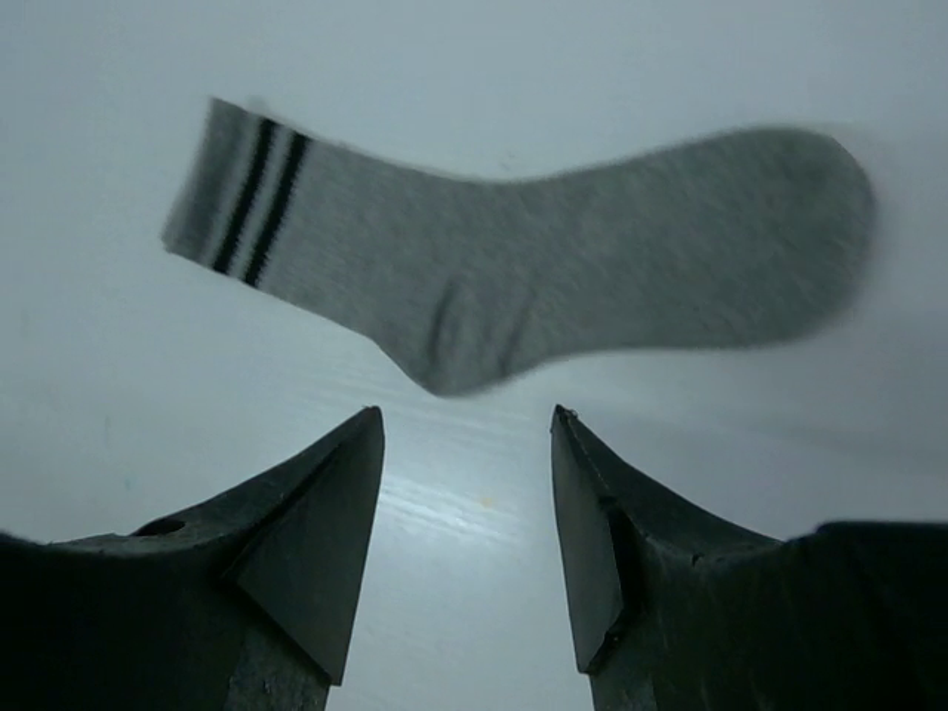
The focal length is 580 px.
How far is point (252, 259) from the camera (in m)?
0.288
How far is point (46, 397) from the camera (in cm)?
33.7
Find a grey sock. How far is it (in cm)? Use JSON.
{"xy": [726, 240], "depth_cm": 22.6}
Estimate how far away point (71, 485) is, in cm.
33.4
